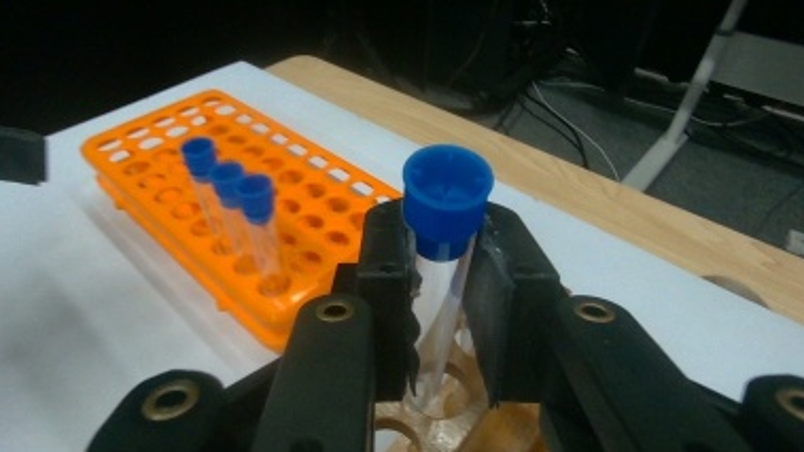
Which way the blue-capped tube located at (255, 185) moves to reach the blue cap located at (446, 172), left or right in the image: right.
the blue cap located at (446, 172) is the destination; in depth from the camera, the blue-capped tube goes closer
With the blue cap located at (446, 172) as reference, camera depth of the orange rack located at (327, 192): farther.
